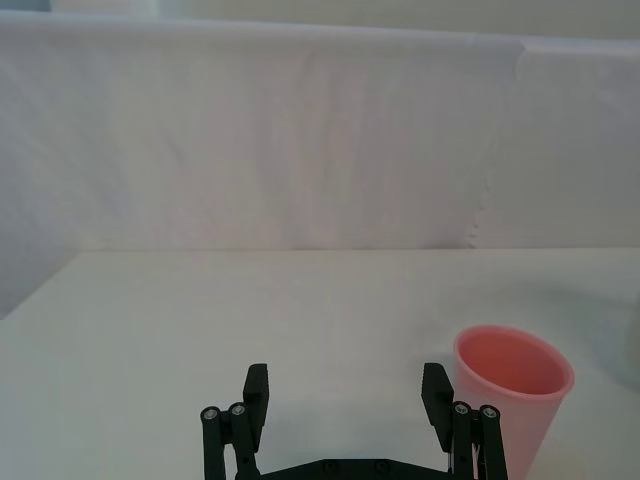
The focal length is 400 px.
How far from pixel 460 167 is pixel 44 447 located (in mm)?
563

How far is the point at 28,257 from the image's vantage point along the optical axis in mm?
586

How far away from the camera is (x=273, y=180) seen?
0.566 m

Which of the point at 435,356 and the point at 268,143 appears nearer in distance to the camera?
the point at 435,356

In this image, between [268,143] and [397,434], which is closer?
[397,434]

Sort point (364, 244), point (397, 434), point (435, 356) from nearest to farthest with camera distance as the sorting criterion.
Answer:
point (397, 434) < point (435, 356) < point (364, 244)

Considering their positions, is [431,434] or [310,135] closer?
[431,434]

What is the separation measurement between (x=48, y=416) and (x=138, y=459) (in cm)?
9.5

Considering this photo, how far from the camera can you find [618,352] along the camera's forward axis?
0.421 meters

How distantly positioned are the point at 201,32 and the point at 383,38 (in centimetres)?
22.1

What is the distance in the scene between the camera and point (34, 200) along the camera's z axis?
1.798 feet

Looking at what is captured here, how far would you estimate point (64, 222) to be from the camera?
566mm

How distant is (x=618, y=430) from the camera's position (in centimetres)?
32.7

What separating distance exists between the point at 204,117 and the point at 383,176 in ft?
0.849

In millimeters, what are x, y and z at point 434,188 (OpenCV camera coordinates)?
(166, -77, 592)

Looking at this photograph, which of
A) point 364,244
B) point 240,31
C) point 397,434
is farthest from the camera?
point 364,244

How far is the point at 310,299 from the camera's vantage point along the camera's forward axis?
49.2 centimetres

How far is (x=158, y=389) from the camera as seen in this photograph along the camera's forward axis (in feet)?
1.135

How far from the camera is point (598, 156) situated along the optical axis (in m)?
0.592

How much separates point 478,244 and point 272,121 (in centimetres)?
37.8

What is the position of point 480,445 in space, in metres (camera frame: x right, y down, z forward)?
(0.052, 0.068, 0.131)

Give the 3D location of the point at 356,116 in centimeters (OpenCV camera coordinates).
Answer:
(4.4, -16.6, 53.3)

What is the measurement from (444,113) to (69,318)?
0.527m
